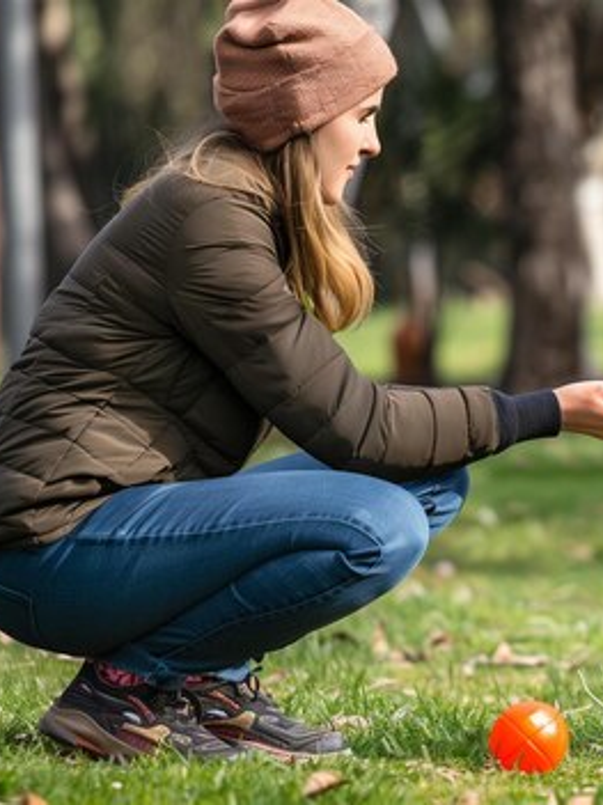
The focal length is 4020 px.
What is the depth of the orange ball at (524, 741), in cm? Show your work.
Edge pixels: (487, 737), (570, 737)
Actual size ≈ 18.6 cm
Size in the image = 570 - 487 = 83 px
Distance = focal length × actual size / size in the image = 4020 × 18.6 / 83 = 900.9 cm
